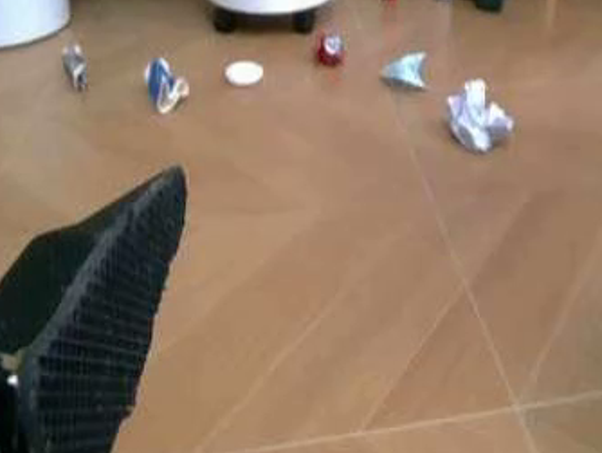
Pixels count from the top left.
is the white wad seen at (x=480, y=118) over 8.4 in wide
no
